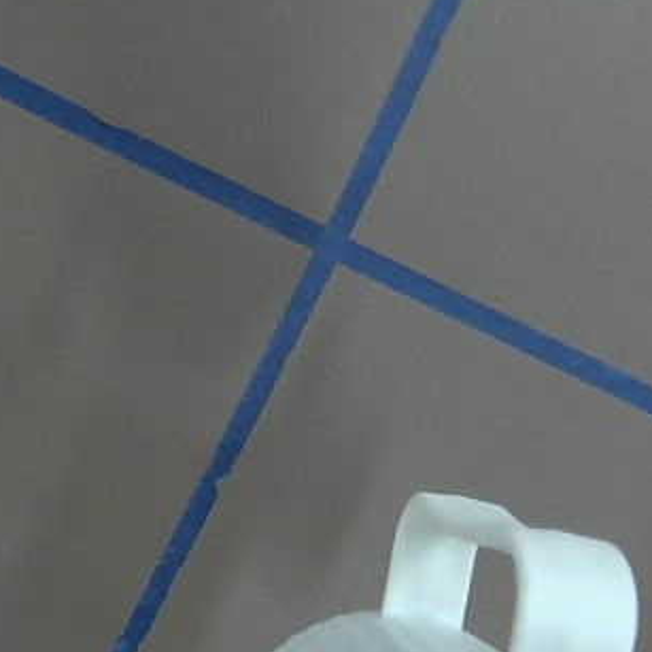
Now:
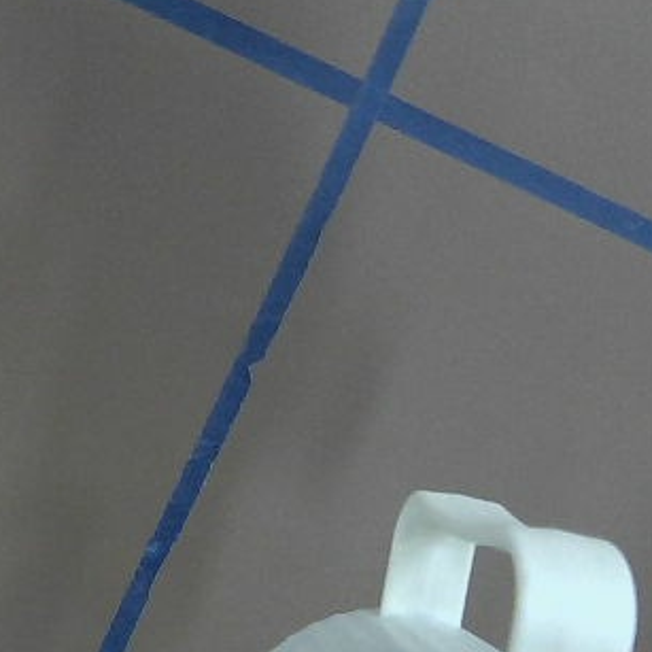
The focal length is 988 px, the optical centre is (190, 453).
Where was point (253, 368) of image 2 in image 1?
[220, 483]
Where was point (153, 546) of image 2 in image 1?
[122, 645]
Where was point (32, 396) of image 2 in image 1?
[13, 503]
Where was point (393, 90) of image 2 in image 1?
[354, 236]
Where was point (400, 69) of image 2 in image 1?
[360, 217]
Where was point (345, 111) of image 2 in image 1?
[308, 254]
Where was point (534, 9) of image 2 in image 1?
[484, 167]
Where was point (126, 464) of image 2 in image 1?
[99, 568]
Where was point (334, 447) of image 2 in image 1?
[295, 557]
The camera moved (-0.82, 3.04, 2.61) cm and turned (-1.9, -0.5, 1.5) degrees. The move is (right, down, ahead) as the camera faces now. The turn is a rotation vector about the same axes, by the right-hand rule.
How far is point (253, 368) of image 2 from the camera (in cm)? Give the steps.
Match in image 1: (220, 483)
Lens distortion: small
With the camera's turn undone = (220, 483) rotated by (1.9, 0.5, -1.5) degrees = (229, 449)
Disparity in y = 449 - 368 = 81 px
Pixels from centre = 449 - 453 = -4 px
Depth = (focal length * move down - pixels from centre * move ahead) / disparity = (988 * 3.04 - (-4) * 2.61) / 81 = (3003.52 - (-10.44)) / 81 = 3013.96 / 81 = 37.2 cm
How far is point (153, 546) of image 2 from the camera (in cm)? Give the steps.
Match in image 1: (122, 645)
Lens distortion: small
With the camera's turn undone = (122, 645) rotated by (1.9, 0.5, -1.5) degrees = (136, 613)
Disparity in y = 613 - 546 = 67 px
Pixels from centre = 613 - 453 = 160 px
Depth = (focal length * move down - pixels from centre * move ahead) / disparity = (988 * 3.04 - 160 * 2.61) / 67 = (3003.52 - 417.6) / 67 = 2585.92 / 67 = 38.6 cm
